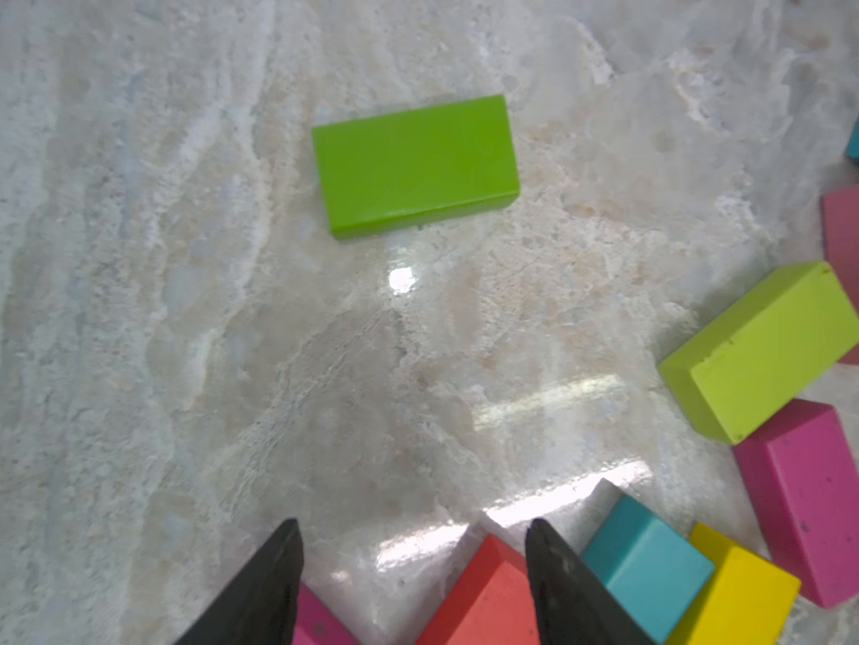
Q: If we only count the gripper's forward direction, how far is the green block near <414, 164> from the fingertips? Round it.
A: 0.06 meters.
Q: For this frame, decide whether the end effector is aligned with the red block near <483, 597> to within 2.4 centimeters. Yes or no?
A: No.
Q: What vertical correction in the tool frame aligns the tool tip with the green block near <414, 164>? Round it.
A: Up by 0.08 meters.
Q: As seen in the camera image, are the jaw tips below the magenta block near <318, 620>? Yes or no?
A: No.
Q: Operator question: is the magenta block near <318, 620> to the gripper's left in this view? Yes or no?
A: Yes.
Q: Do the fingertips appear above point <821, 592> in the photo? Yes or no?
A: Yes.
